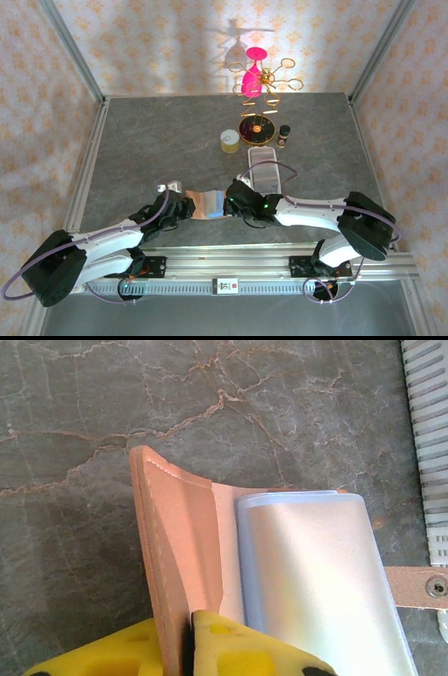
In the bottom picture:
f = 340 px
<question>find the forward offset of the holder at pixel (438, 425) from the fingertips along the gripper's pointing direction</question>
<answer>0.171 metres more.</answer>
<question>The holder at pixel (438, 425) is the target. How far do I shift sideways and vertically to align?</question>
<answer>Shift 0.176 metres right and 0.018 metres up.</answer>
